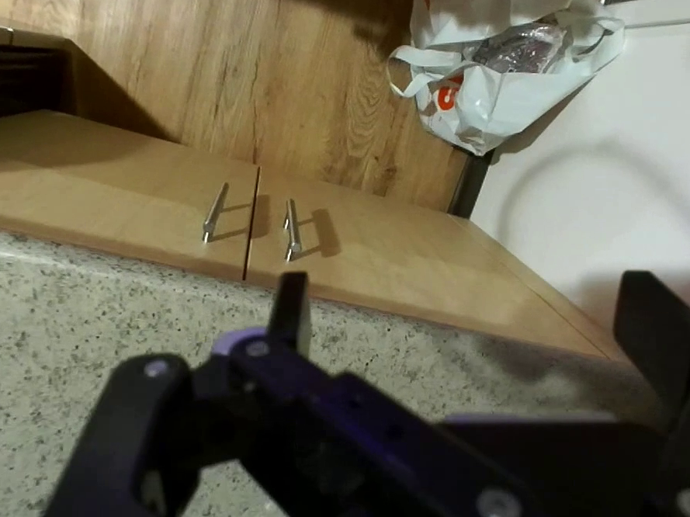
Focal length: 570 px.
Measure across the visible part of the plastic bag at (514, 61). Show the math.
Real size ≈ 31.8 cm
Edges: (410, 16), (578, 89)
Size in pixels = √((578 − 410)² + (89 − 16)²) = 183 px
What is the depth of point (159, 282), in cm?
41.3
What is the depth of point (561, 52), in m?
0.88
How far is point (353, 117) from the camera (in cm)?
124.8
